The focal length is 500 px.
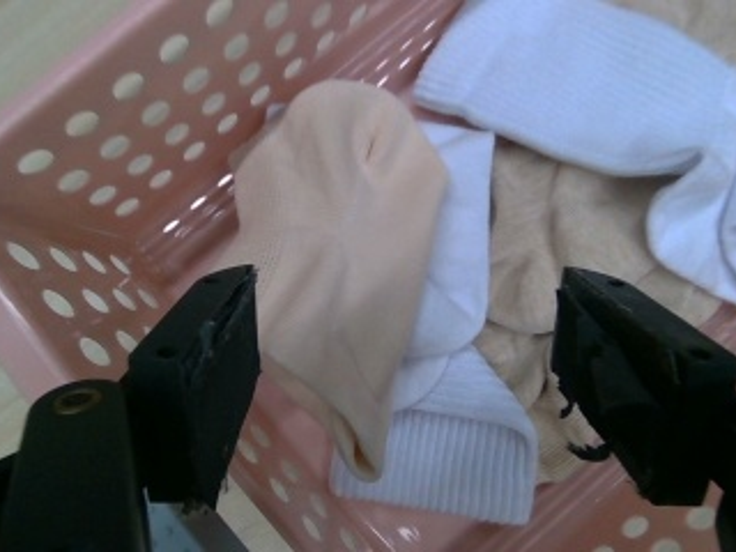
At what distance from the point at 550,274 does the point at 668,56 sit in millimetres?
91

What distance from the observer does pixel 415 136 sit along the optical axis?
0.168 meters

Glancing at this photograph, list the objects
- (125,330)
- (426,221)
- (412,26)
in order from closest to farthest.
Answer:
(125,330), (426,221), (412,26)

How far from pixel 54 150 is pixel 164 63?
1.42 inches

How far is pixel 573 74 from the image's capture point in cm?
18.0

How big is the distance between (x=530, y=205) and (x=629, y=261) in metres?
0.038

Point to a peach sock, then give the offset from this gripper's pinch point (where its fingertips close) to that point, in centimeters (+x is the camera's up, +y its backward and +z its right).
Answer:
(339, 242), offset (1.8, -3.8, -1.8)

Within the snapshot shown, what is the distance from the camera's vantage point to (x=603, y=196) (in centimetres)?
17.3

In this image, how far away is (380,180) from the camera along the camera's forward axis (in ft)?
0.524

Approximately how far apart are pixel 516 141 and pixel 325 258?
0.267ft

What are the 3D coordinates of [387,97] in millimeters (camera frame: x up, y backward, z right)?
(60, -167, 7)

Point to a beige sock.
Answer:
(550, 219)

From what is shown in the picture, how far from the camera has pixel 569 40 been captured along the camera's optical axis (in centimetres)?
18.3

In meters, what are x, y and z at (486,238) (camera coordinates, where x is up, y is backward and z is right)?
(0.013, -0.171, 0.041)

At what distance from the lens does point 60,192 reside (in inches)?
5.52

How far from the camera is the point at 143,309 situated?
161 mm

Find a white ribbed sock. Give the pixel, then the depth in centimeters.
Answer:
(454, 449), 17.3 centimeters

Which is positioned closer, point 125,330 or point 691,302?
point 125,330

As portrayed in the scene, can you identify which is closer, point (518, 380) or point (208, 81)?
point (208, 81)

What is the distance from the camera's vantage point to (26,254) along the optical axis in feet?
0.409
